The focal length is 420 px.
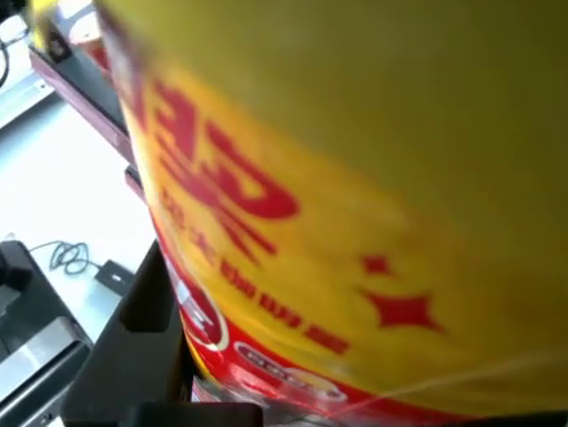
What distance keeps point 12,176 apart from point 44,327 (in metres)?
1.972

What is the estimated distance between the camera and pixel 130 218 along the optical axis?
1781 mm

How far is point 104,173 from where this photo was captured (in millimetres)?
1917

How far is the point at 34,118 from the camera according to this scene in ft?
7.349

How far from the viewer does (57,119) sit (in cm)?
216.8

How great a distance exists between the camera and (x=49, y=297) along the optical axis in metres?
0.574

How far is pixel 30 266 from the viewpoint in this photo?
611 mm

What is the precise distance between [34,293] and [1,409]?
16.7cm

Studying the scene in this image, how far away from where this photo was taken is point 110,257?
5.644 ft

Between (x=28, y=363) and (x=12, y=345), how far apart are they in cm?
4.5

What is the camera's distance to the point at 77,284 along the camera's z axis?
1724 mm

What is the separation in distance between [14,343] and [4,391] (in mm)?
67

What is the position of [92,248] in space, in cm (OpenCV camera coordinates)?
(-83.2, 15.2, 177.3)

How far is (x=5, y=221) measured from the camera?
1990mm

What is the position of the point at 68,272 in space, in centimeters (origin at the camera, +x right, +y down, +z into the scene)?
(-93.5, 25.9, 176.7)

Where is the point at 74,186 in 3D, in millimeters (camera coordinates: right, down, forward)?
(-1014, -130, 1971)
